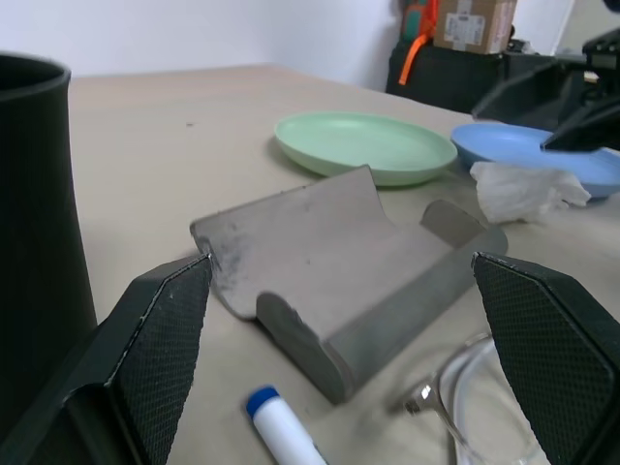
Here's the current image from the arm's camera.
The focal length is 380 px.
<question>is the crumpled white tissue at pixel 523,190 further away than 20cm from cam</question>
<answer>Yes.</answer>
<question>Which has the larger depth value, the spot at pixel 159,439 or the spot at pixel 614,166?</question>
<answer>spot at pixel 614,166</answer>
<question>how far apart the crumpled white tissue at pixel 523,190 and the spot at pixel 159,439
(Unit: centimetres) Round it. Number only.</question>
<answer>31</answer>
<question>How far from the camera would you say the spot at pixel 480,19 is in centimetres? Round it. Number only.</question>
<answer>95</answer>
